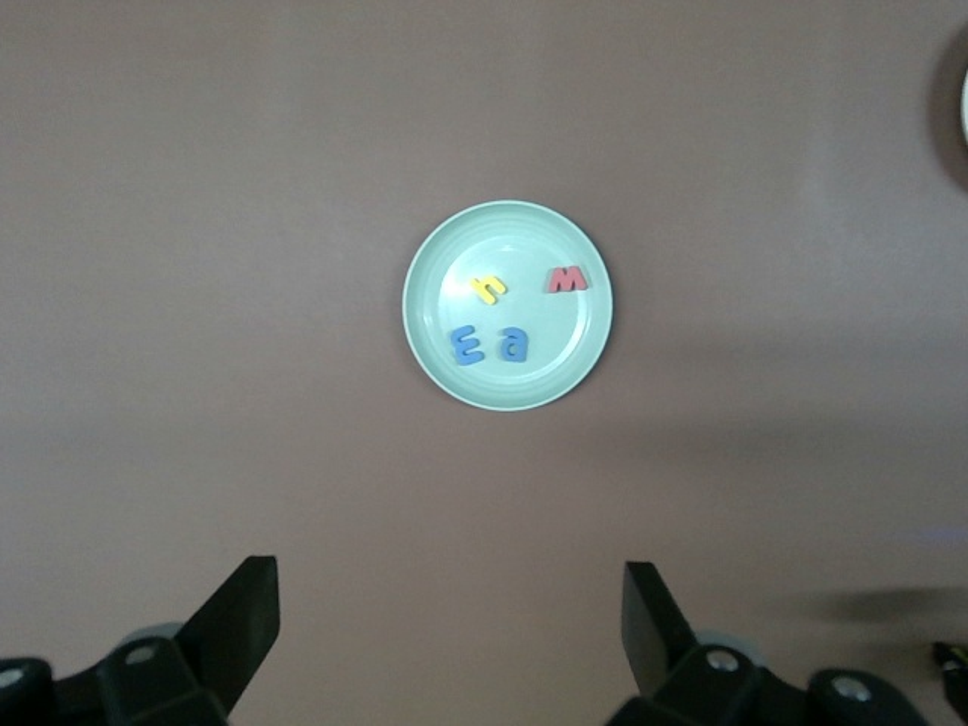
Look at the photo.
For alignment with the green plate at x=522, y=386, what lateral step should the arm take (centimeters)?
right by 4.3 cm
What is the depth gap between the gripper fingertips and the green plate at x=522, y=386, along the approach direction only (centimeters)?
42.1 cm
